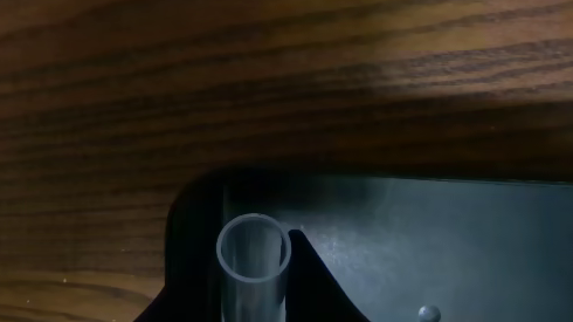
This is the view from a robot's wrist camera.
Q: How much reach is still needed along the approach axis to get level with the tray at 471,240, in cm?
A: 4.1
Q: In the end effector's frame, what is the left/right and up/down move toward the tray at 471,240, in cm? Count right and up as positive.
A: [8.1, -3.3]
